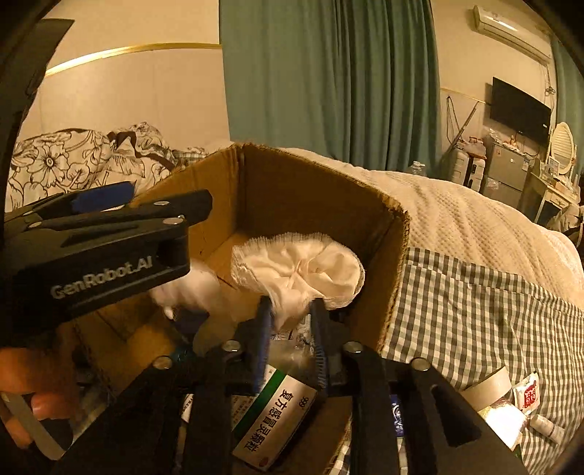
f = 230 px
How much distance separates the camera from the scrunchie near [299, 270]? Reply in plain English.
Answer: Approximately 14.0 cm.
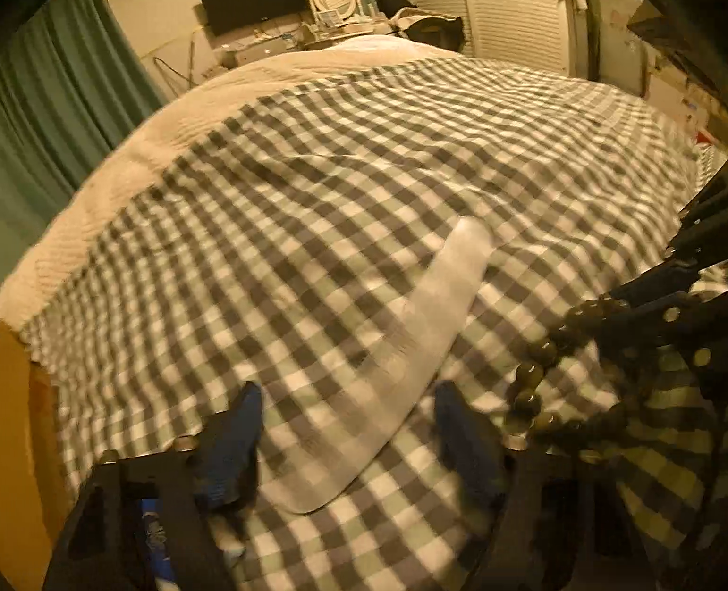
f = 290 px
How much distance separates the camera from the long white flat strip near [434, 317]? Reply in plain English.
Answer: Approximately 11.9 cm.
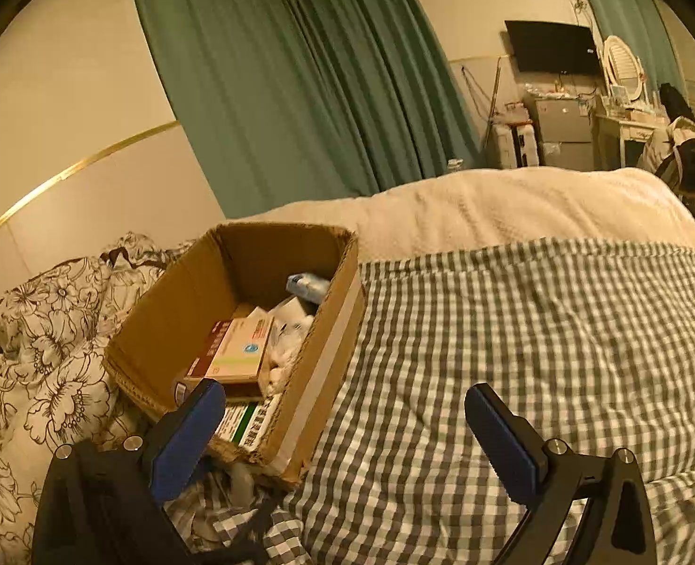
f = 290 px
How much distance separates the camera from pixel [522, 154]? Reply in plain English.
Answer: Approximately 145.5 cm.
